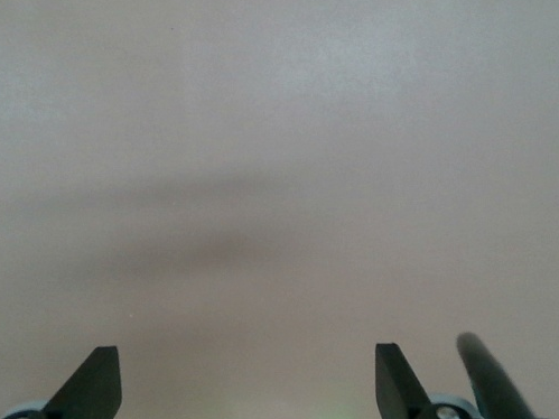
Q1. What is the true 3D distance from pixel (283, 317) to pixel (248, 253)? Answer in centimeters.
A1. 12.0

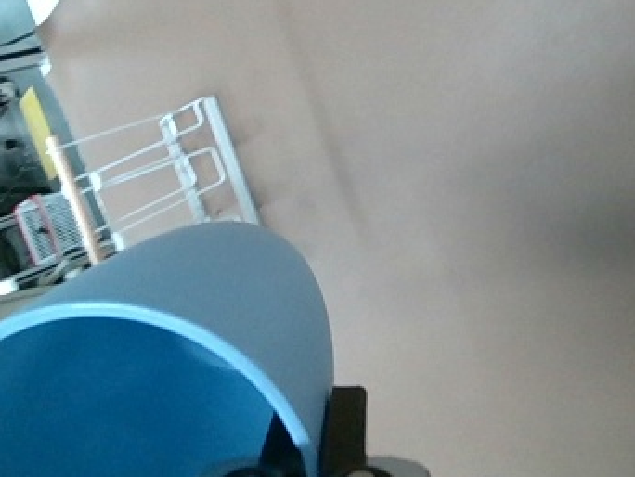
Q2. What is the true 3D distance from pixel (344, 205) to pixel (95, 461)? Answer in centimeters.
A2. 53.5

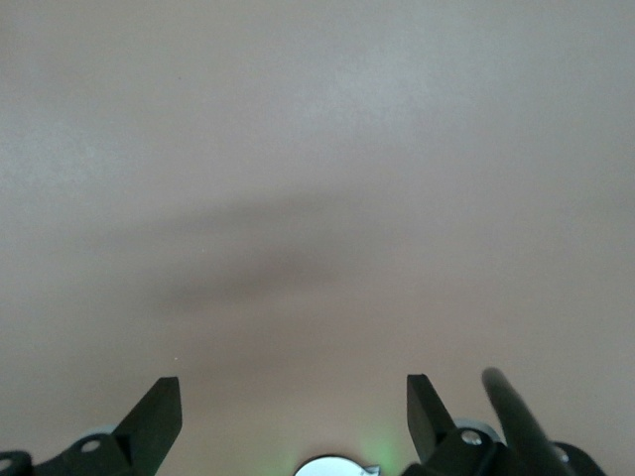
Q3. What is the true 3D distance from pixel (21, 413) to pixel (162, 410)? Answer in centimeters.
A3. 77.4

